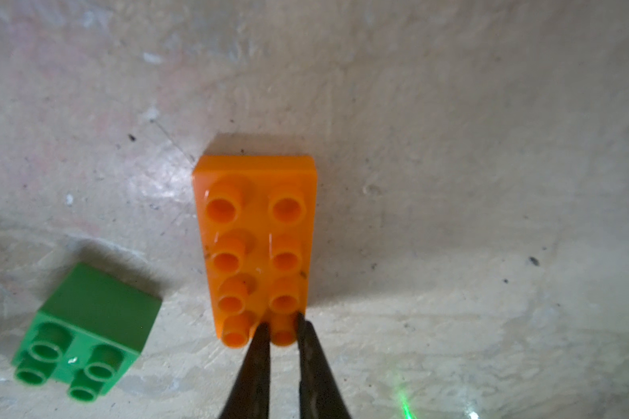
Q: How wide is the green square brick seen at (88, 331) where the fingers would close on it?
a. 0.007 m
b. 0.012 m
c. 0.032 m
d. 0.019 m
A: c.
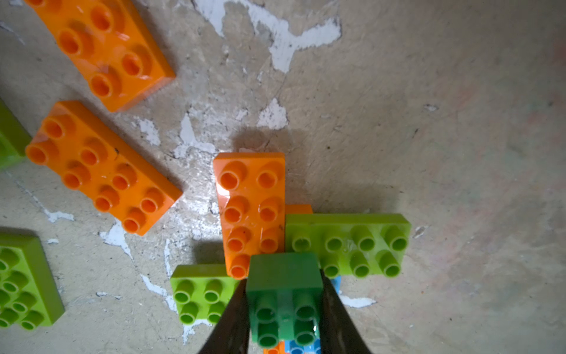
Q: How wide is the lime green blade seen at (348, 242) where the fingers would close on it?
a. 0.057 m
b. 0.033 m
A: b.
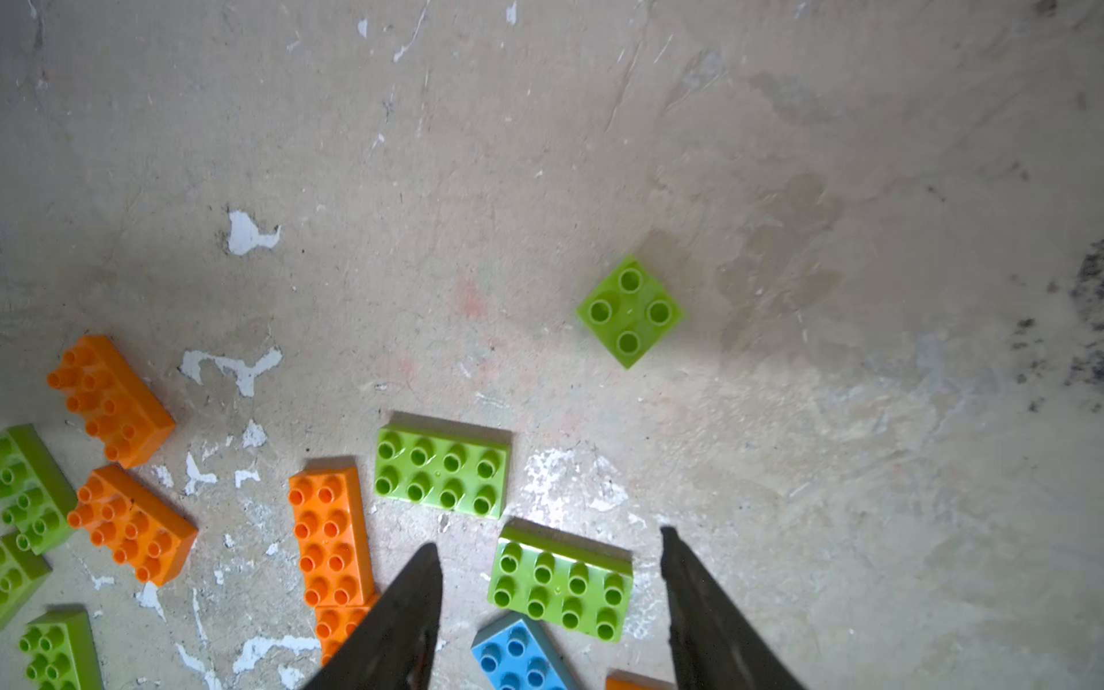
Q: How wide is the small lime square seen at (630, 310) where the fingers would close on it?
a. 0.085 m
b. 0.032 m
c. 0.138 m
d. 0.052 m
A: b.
